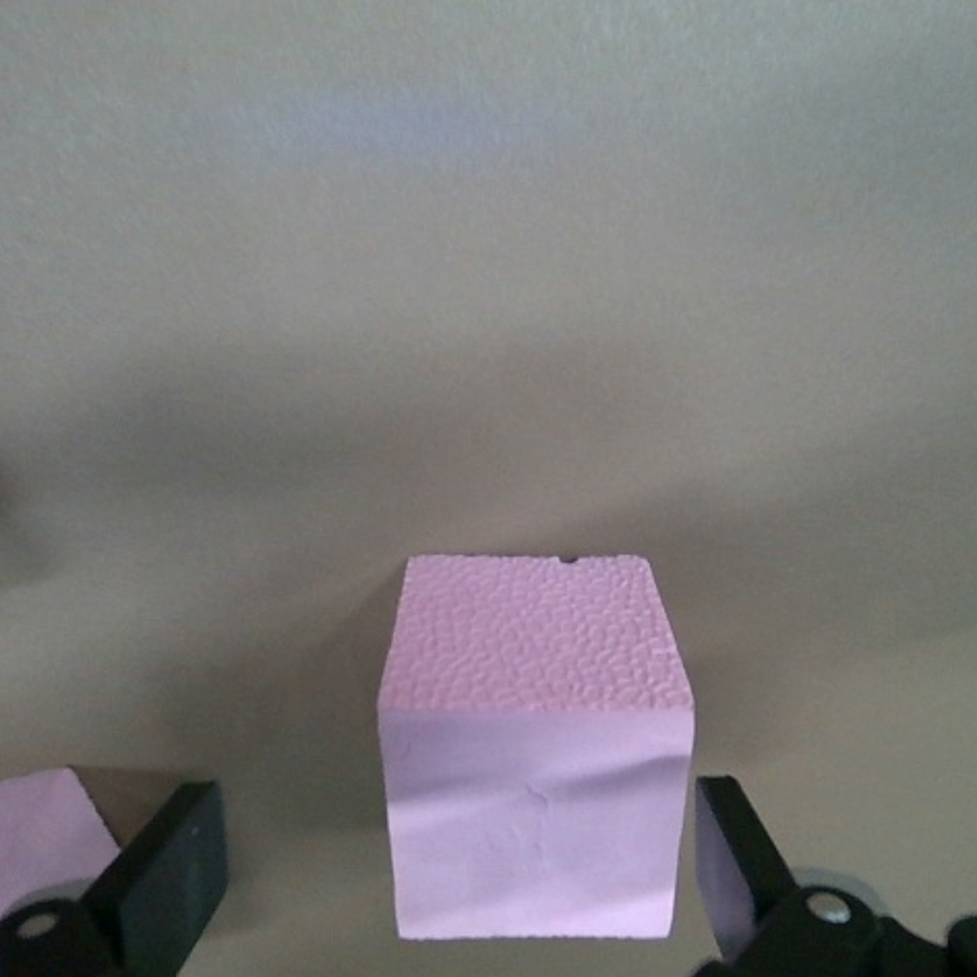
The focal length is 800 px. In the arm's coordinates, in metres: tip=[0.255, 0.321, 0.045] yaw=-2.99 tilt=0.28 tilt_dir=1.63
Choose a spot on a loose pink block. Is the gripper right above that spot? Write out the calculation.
Loose pink block: at (539, 766)
Where the gripper would land: (461, 791)
Error right in the image ≈ 0.015 m
Error up in the image ≈ 0.015 m
Image right, in the arm's axes = (cos(yaw), sin(yaw)) = (cos(-2.99), sin(-2.99)) = (-0.989, -0.151)
Image up, in the arm's axes = (-sin(yaw), cos(yaw)) = (0.151, -0.989)
Move = error right * image right + error up * image up = 0.015 * (-0.989, -0.151) + 0.015 * (0.151, -0.989) = (-0.013, -0.017) m
New position = tip + move = (0.255, 0.321) + (-0.013, -0.017) = (0.242, 0.304) m
Distance to move = sqrt((-0.013)^2 + (-0.017)^2) = 0.021 m
Lined up (within 0.02 m)? 0.021 >= 0.02, so no
